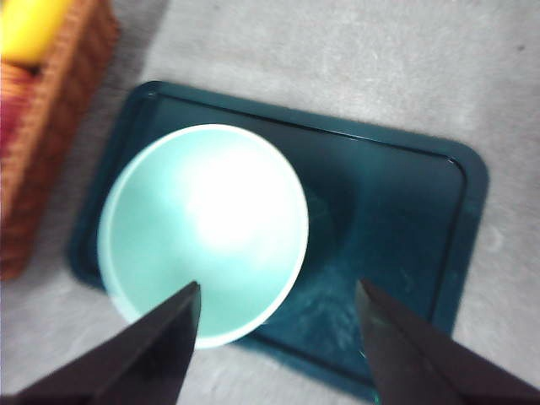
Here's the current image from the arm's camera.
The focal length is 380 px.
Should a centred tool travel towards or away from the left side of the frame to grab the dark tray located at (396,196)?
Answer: away from
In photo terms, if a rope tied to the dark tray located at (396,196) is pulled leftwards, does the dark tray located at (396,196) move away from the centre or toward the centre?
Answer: toward the centre
